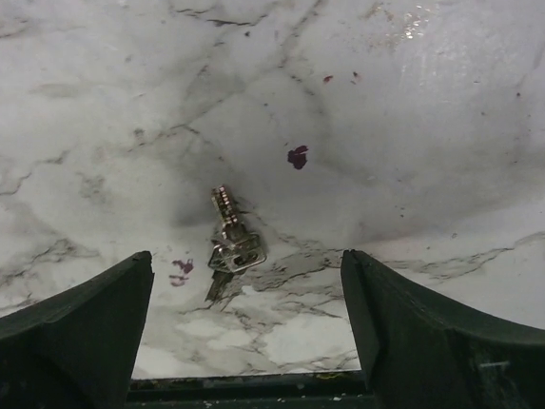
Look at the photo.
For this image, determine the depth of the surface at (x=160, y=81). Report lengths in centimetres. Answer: roughly 12.9 cm
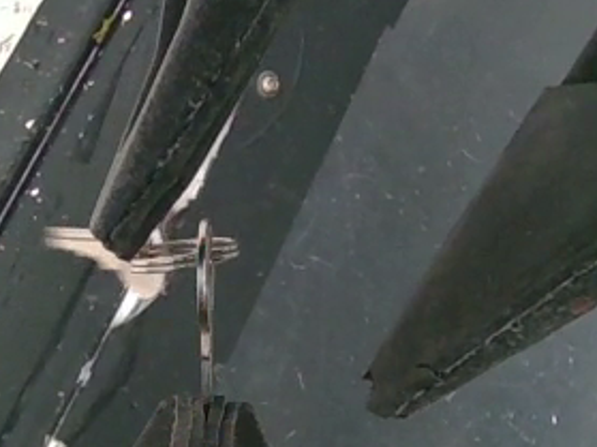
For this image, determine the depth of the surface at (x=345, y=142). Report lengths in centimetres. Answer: roughly 44.0 cm
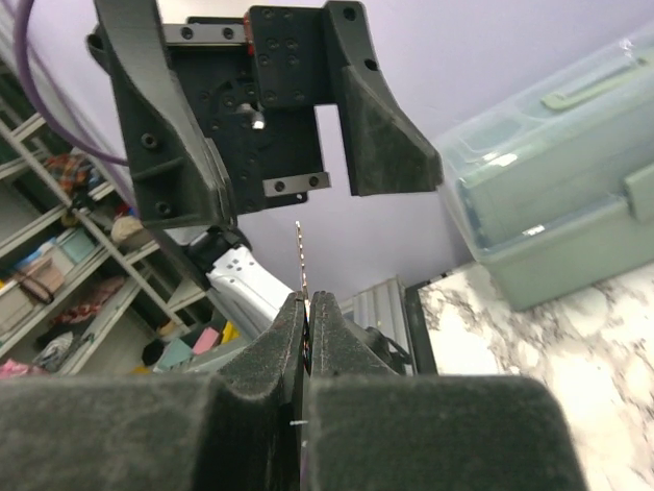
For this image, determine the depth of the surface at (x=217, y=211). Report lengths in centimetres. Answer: roughly 12.9 cm
